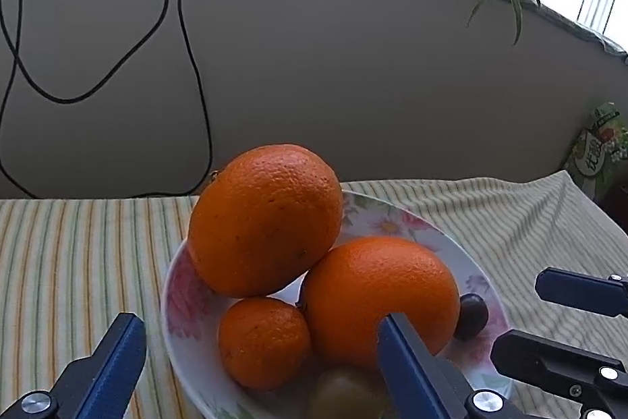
Is the tangerine near x=264, y=343 more than 2.4 inches in width?
Answer:
No
which one closer to camera, the tangerine near x=264, y=343 or the green packet near x=604, y=148? Reply in plain English.
Answer:
The tangerine, it seems.
What's the distance from my viewpoint to the flowered plate near x=184, y=357 (inches)? Reply in plain English.
Answer:
Roughly 6.2 inches.
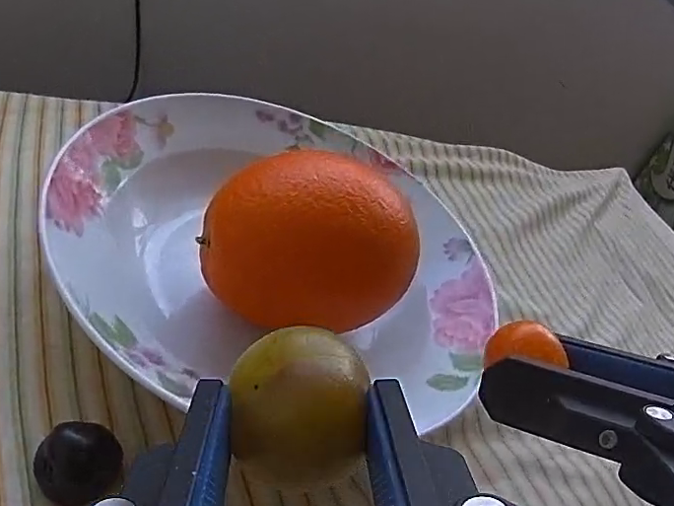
Is the yellow-green round fruit near x=300, y=414 more than 0.6 inches in width?
Answer:
Yes
which one closer to camera, the small mandarin near x=523, y=345 or the flowered white plate near x=89, y=217? Reply in plain English.
Answer:
The small mandarin, it seems.
What's the distance from my viewpoint to the yellow-green round fruit near x=300, y=414 (inches)? Reply in plain English.
Answer:
Roughly 4.5 inches.
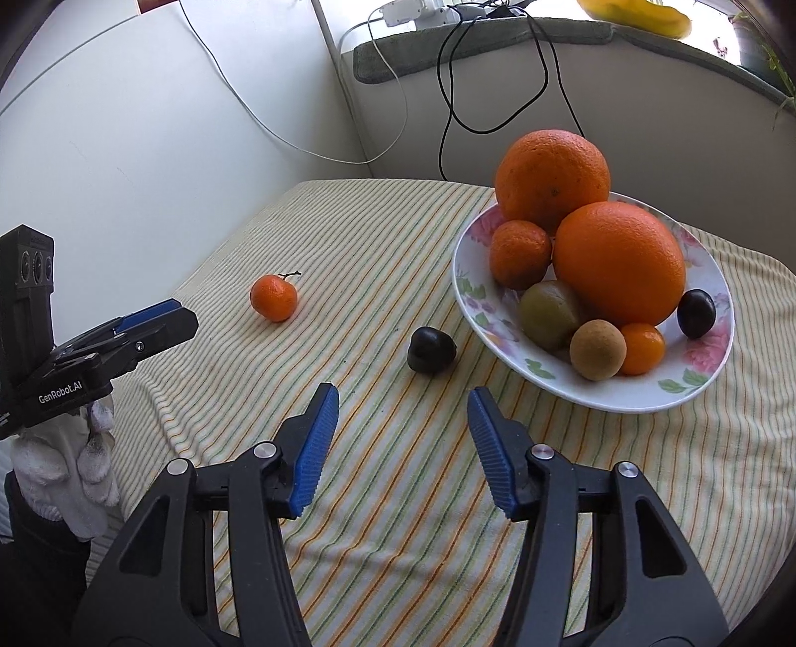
which one closer to camera, the small tangerine near x=520, y=254 or the brown kiwi near x=597, y=350? Reply in plain English.
Answer:
The brown kiwi, it seems.
What's the distance from my viewpoint to the big orange near x=552, y=179 (inches)? Reply in plain English.
Answer:
Roughly 5.3 inches.
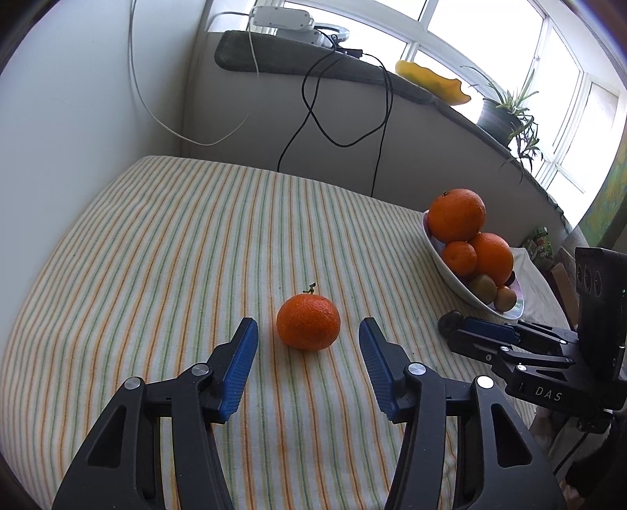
which one closer to camera, the small mandarin near x=308, y=321 or the striped cloth near x=156, y=255? Reply in plain English.
Answer:
The small mandarin, it seems.
What's the distance from my viewpoint to the plum near x=450, y=320 (inches)? Reply in plain English.
Answer:
Roughly 6.9 inches.
